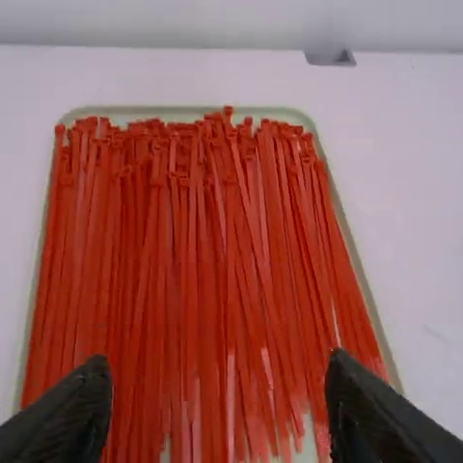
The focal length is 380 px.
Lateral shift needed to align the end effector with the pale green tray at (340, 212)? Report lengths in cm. 11.2 cm to the right or so.
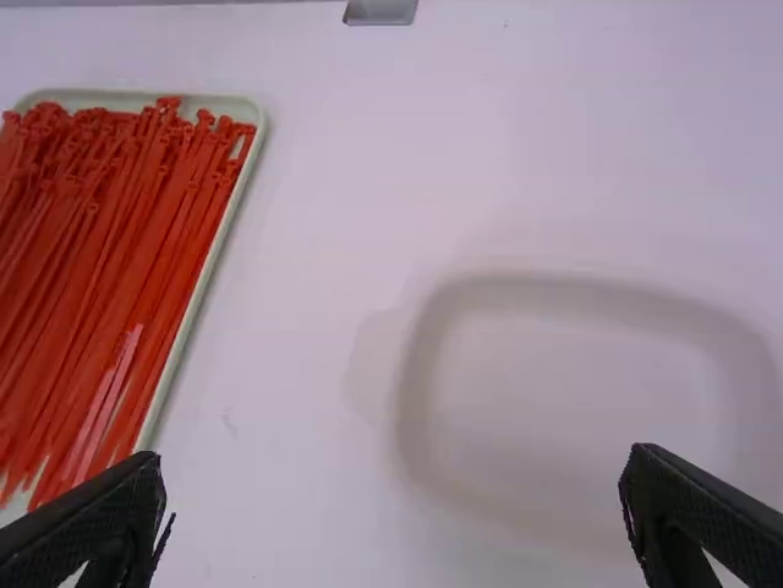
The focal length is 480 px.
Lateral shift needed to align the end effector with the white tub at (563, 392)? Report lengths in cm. 9.6 cm to the right or so.
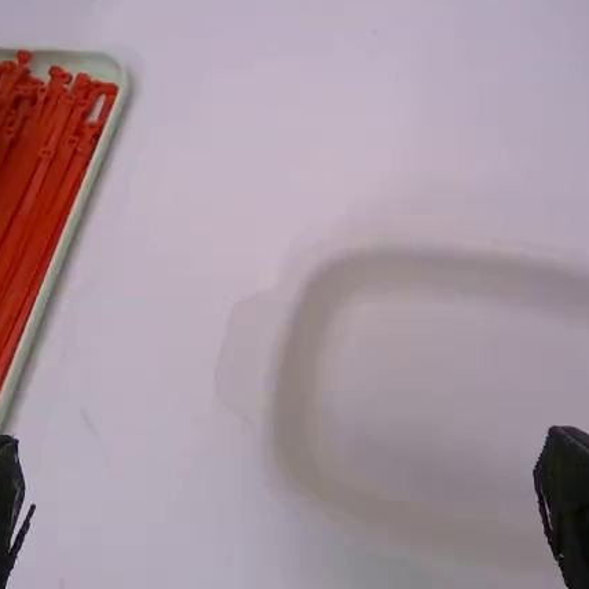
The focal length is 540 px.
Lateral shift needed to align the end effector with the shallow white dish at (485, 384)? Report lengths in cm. 10.3 cm to the right or so.
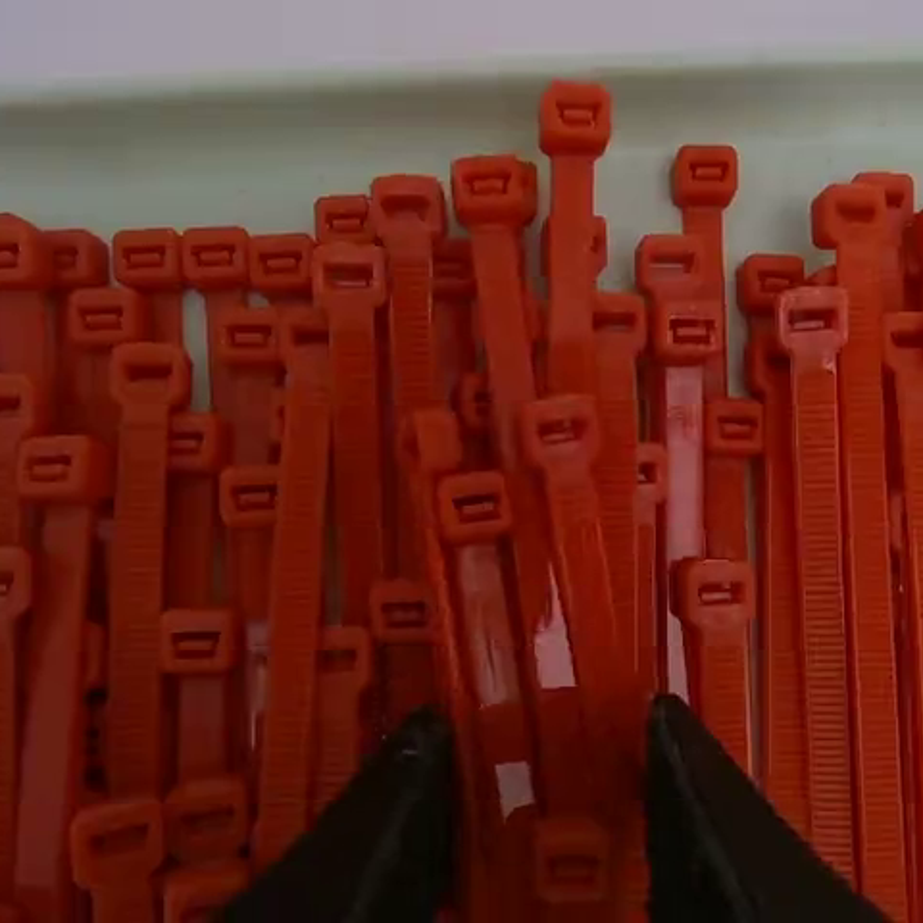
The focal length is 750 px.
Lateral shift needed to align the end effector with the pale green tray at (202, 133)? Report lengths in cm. 5.0 cm to the left or so.
